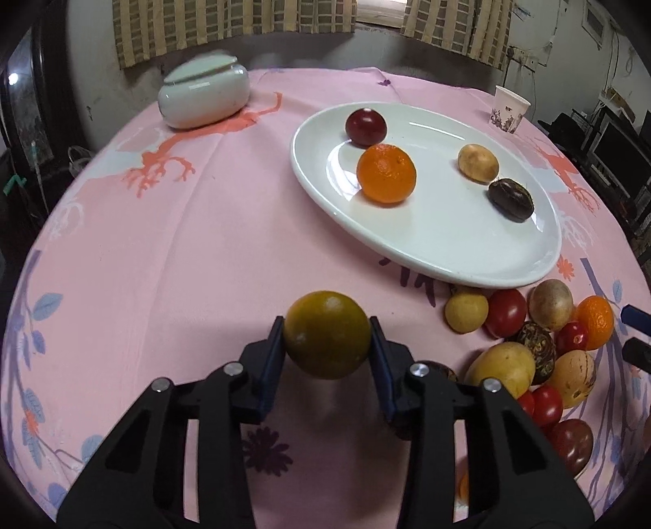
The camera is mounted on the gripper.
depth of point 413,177 16.6 centimeters
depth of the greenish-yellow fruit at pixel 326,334 9.3 centimeters
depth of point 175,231 16.2 centimeters
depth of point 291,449 9.4 centimeters
